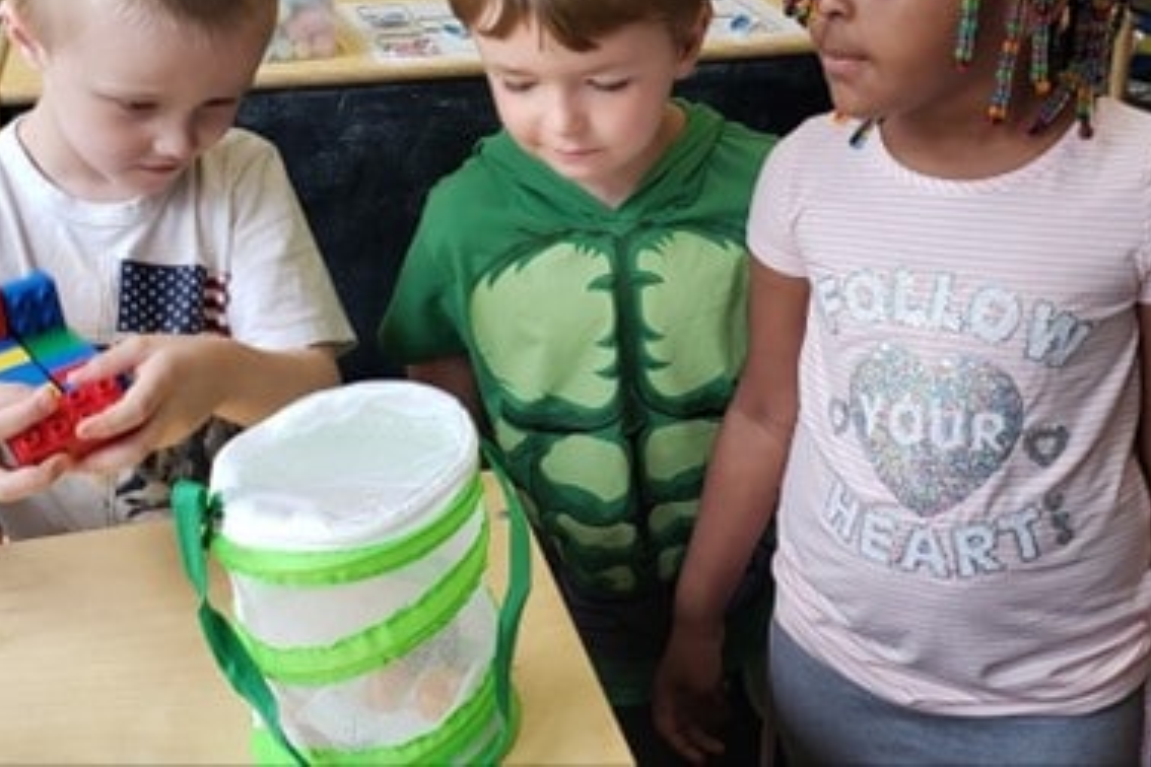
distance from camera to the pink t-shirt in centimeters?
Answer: Approx. 141 cm.
